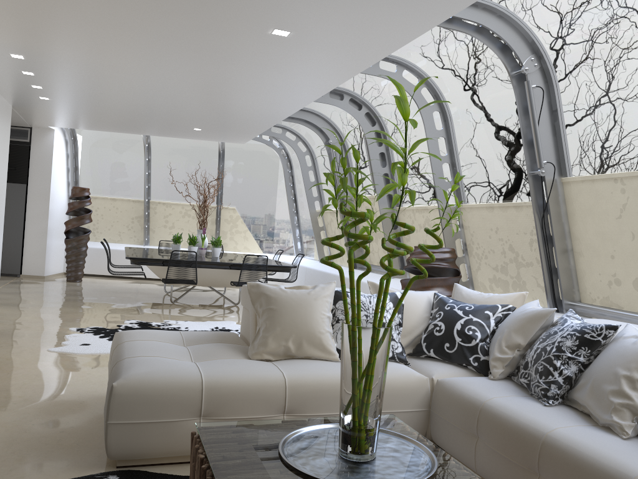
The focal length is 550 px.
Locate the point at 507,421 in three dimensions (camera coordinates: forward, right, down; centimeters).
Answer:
(273, 93, 90)

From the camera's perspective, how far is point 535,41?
15.2 feet

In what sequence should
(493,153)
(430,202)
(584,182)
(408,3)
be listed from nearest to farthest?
(408,3) → (584,182) → (493,153) → (430,202)

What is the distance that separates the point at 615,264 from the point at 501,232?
4.59ft

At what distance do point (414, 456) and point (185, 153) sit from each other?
34.5 feet

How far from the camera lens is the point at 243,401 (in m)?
2.96

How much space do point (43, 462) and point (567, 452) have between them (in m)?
2.53

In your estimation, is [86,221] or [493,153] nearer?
[493,153]

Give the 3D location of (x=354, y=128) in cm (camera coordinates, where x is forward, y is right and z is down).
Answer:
(852, 54, -171)

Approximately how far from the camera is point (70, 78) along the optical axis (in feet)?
21.6

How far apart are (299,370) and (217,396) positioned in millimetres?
511

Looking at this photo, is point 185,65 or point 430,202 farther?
point 430,202

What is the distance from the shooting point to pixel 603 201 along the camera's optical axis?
4452mm

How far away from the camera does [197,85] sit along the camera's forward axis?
21.3ft

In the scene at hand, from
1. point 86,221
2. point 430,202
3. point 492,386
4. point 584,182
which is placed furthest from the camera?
point 86,221

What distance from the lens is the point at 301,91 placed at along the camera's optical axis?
641cm

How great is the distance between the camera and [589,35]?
4.23 m

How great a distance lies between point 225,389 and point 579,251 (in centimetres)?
341

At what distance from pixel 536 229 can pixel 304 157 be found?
20.6 feet

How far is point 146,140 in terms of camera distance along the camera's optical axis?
1158cm

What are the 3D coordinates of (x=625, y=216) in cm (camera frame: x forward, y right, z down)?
(428, 238, -18)

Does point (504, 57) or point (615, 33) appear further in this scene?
point (504, 57)

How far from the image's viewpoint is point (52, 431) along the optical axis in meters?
3.25
